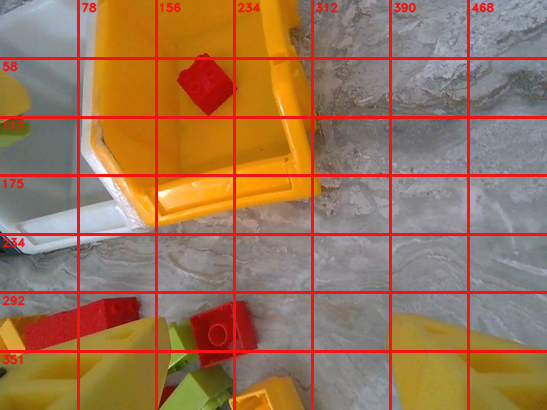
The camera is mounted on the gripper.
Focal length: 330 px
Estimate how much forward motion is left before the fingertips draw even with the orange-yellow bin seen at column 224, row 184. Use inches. 4.6 inches
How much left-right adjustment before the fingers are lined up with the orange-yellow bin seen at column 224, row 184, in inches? left by 1.2 inches
